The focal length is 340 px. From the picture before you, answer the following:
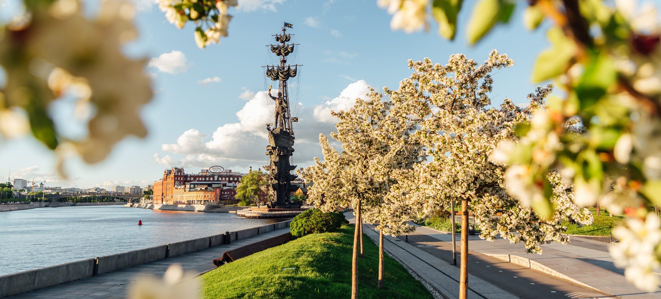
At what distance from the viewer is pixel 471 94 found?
936 cm

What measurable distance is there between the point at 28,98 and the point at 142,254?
18.6 m

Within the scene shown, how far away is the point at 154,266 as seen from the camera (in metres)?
15.8

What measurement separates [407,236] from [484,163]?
79.0 feet

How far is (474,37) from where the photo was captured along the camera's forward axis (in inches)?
28.5

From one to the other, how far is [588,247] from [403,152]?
20637 millimetres

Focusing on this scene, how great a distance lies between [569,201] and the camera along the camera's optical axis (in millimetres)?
6739

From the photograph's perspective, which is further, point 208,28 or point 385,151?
point 385,151

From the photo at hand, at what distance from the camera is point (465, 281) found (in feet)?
26.3

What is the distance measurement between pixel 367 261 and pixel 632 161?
16684mm

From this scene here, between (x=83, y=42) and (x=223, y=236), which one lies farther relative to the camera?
(x=223, y=236)

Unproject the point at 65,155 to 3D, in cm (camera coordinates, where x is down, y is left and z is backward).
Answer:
(1, 44, -56)

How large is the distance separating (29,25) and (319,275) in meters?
11.6

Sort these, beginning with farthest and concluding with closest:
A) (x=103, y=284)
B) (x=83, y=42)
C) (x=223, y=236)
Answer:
(x=223, y=236) > (x=103, y=284) > (x=83, y=42)

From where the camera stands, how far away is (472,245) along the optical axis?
82.4 ft

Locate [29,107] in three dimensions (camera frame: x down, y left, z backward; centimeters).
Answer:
(-6, 45, -50)

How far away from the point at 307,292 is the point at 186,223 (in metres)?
57.8

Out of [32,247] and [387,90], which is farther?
[32,247]

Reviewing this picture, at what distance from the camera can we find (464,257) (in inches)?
326

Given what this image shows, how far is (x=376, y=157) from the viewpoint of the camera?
11.8m

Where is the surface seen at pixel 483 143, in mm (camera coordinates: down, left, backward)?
(-137, -3356, -7372)

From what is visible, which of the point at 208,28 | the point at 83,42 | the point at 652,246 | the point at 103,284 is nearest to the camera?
the point at 83,42

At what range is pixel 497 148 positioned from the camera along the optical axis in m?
7.02
